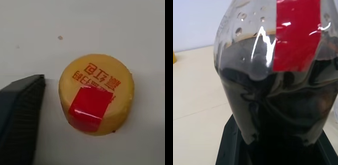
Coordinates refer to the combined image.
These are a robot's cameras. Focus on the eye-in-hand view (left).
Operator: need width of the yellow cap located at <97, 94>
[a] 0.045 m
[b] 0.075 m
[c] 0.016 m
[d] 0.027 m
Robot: d
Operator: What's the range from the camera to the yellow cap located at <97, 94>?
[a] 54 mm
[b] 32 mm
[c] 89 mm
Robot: c
